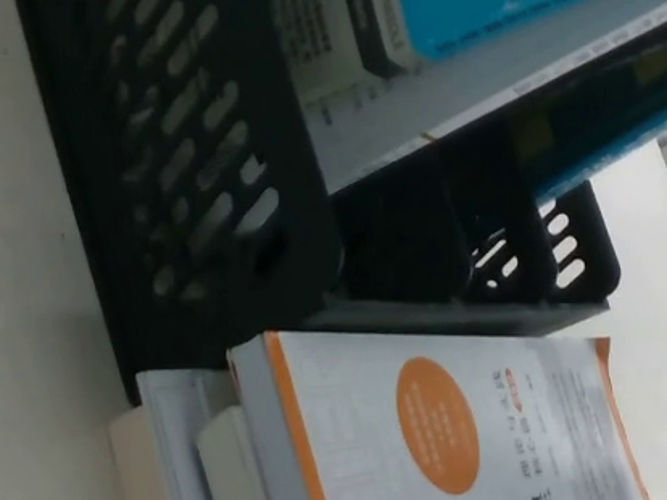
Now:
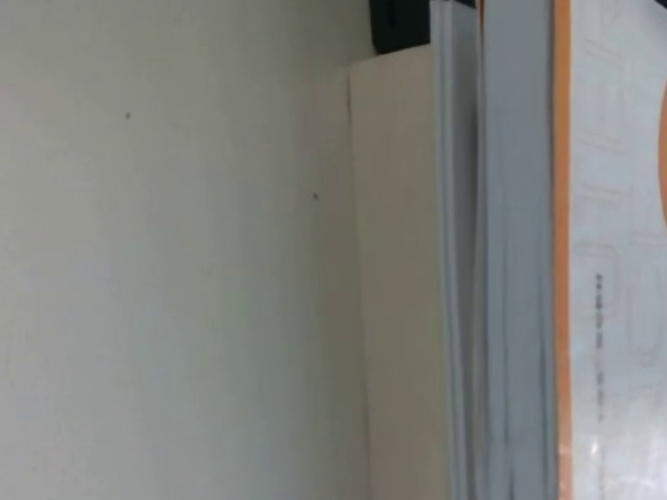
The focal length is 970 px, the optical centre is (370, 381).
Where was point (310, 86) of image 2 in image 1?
[70, 449]
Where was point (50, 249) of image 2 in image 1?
out of view
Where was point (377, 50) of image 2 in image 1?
[132, 404]
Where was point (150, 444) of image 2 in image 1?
out of view
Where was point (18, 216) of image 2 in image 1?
out of view
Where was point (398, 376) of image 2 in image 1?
out of view
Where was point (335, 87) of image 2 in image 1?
[97, 443]
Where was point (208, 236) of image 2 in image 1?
out of view
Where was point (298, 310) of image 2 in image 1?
out of view
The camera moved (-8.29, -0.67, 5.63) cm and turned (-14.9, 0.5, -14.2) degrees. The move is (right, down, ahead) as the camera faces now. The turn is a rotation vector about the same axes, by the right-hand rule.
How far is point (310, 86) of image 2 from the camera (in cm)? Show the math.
In image 1: (70, 449)
Lens distortion: small
Corrected for the turn = (70, 449) rotated by (14.9, -0.5, 14.2) degrees = (77, 117)
Shift in x = 77 - 310 = -233 px
Pixels from centre = 77 - 370 = -293 px
Depth = (focal length × move right - pixels from centre × move ahead) / shift = (970 × (-8.29) - (-293) × 5.63) / (-233) = (-8041.3 - (-1649.59)) / (-233) = -6391.71 / (-233) = 27.4 cm
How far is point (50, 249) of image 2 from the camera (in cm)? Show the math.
In image 1: out of view, so can't triangulate
Depth by eye ≈ 20.8 cm
